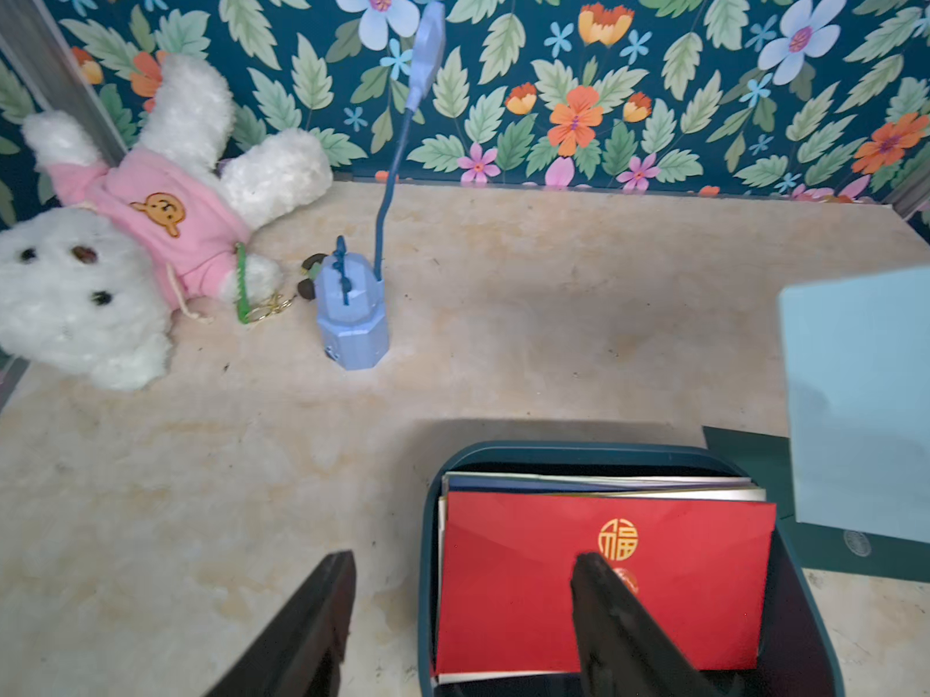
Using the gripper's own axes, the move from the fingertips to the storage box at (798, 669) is 183 millimeters to the right, 158 millimeters down and 55 millimeters forward.
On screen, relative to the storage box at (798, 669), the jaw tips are higher.
